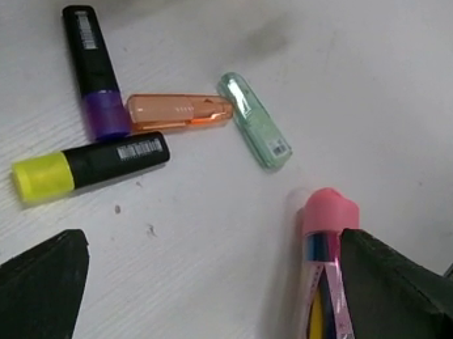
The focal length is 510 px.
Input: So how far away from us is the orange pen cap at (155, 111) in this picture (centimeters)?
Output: Around 36.9 centimeters.
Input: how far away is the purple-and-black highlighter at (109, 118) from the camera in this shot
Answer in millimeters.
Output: Looks like 348 millimeters.
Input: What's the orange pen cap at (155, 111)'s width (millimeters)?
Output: About 26 millimeters.
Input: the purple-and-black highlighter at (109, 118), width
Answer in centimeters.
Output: I'd estimate 2.5 centimeters.
